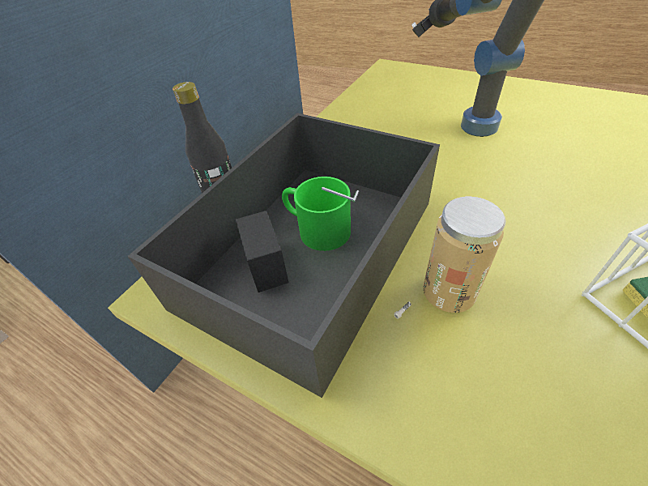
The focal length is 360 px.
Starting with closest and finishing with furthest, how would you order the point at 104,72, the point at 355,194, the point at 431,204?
the point at 355,194 → the point at 431,204 → the point at 104,72

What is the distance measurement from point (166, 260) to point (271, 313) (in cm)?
15.7

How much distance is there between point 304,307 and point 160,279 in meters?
0.189

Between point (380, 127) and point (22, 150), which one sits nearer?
point (22, 150)

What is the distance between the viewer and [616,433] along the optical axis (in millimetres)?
376

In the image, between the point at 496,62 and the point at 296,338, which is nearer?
the point at 296,338

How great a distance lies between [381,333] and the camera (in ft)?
1.548

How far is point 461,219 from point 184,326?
0.387 meters

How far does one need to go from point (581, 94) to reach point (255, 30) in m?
0.875

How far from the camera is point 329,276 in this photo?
538 millimetres

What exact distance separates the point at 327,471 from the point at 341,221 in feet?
2.586

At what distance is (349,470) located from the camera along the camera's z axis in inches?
38.48

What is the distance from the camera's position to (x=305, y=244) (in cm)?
58.3

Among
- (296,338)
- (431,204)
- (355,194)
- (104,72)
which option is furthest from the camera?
(104,72)

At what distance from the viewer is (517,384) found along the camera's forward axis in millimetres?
416

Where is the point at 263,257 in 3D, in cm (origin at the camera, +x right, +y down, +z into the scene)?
(-8.0, 1.9, 47.8)

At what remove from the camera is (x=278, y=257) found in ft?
1.603

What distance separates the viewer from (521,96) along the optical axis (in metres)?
0.878

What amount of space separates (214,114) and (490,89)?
2.302 ft

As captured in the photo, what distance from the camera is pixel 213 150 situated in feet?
1.760

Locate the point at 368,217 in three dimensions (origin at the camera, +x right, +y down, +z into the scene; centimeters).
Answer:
(7.6, -4.4, 61.9)

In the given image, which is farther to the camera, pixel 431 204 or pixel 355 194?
pixel 431 204

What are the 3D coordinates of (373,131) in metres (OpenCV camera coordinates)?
(0.081, -0.182, 0.587)
